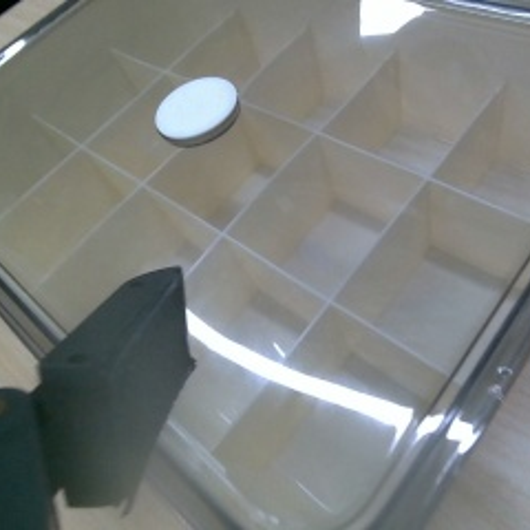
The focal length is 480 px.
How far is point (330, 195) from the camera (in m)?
0.239
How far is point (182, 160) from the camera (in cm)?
23.1
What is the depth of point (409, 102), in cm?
24.7
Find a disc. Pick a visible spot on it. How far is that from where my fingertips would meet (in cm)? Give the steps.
Where the fingertips would meet: at (357, 292), depth ≈ 11.2 cm
Disc: at (197, 109), depth ≈ 19.0 cm
Forward = object depth - fingertip depth = 19.0 - 11.2 = 7.8 cm
Right of the fingertips ≈ -5.7 cm
Down from the fingertips ≈ -6.8 cm
Straight-line distance = sqrt(forward^2 + right^2 + down^2) = sqrt(7.8^2 + (-5.7)^2 + (-6.8)^2) = 11.8 cm
